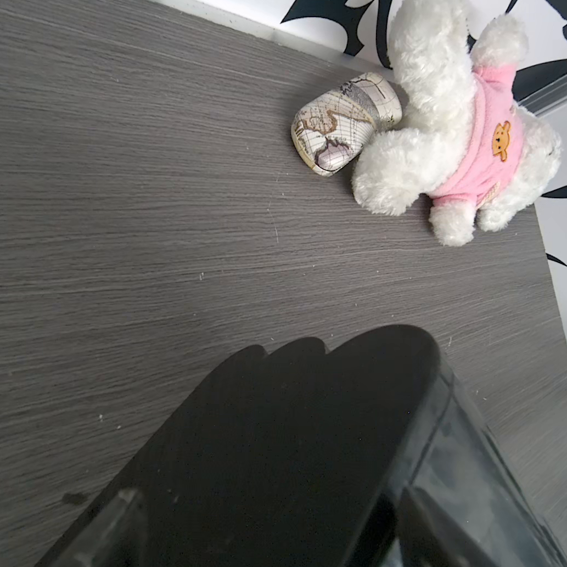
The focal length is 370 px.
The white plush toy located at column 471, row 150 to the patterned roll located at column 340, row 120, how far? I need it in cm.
15.5 centimetres
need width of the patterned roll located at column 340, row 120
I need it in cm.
5.8 centimetres
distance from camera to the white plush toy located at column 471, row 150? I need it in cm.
38.8 centimetres
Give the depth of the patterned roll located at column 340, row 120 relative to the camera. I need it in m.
0.344 metres
